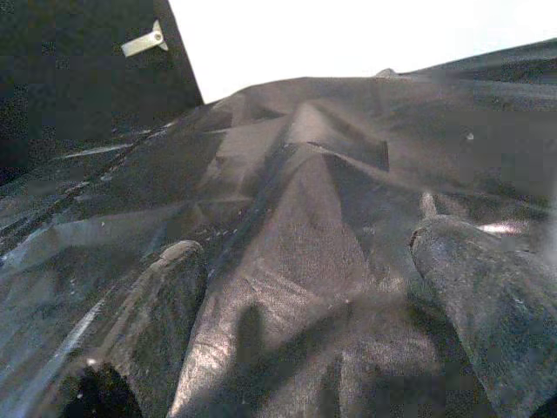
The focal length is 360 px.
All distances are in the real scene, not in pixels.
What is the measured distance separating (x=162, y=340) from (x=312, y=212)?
0.360 feet

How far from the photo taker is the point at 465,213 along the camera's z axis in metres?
0.152

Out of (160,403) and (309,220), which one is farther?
(309,220)

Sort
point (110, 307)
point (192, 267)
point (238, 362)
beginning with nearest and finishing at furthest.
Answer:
point (110, 307)
point (192, 267)
point (238, 362)

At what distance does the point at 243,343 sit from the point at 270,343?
11 millimetres

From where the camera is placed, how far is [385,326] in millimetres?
129

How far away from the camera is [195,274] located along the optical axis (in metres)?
0.095

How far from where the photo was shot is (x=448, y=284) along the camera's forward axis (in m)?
0.087

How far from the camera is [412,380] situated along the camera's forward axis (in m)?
0.114

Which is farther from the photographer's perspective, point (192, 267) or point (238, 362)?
point (238, 362)

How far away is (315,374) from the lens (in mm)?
122

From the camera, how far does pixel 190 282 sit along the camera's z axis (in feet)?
0.296

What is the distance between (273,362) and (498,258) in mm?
86

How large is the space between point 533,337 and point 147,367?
70 millimetres

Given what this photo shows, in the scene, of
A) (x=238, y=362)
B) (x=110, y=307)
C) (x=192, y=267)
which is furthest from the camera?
(x=238, y=362)

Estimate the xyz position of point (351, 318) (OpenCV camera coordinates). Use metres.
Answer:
(0.026, 0.042, 0.134)

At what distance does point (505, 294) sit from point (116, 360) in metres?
0.072

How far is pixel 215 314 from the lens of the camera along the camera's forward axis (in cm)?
14.3

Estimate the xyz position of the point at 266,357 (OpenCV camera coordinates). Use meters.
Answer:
(-0.005, 0.054, 0.129)

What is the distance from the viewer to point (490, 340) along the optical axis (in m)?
0.072

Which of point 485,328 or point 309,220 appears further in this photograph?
point 309,220

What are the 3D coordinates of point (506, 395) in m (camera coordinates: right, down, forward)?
(0.044, 0.036, 0.068)

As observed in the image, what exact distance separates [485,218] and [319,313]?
80 millimetres
